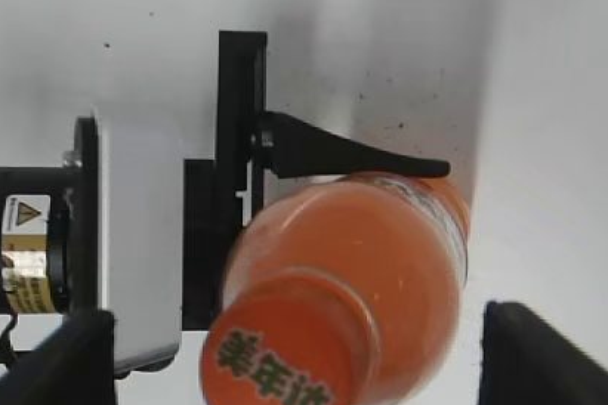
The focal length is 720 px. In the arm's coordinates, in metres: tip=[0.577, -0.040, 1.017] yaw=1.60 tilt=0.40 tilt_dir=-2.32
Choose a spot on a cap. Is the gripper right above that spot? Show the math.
Cap: at (278, 379)
Spot straight below the gripper: (304, 353)
Offset right in the picture ≈ -0.004 m
Offset up in the picture ≈ -0.005 m
Picture right, in the arm's axes = (cos(yaw), sin(yaw)) = (cos(1.60), sin(1.60)) = (-0.029, 1.000)
Picture up, in the arm's axes = (-sin(yaw), cos(yaw)) = (-1.000, -0.029)
Move = offset right · picture right + offset up · picture up = -0.004 · (-0.029, 1.000) + (-0.005) · (-1.000, -0.029) = (0.005, -0.004) m
Target = tip + move = (0.577, -0.040) + (0.005, -0.004) = (0.582, -0.044) m
Length of the move = √(0.005² + (-0.004)²) = 0.006 m
Lined up (within 0.02 m)? 0.006 < 0.02, so yes
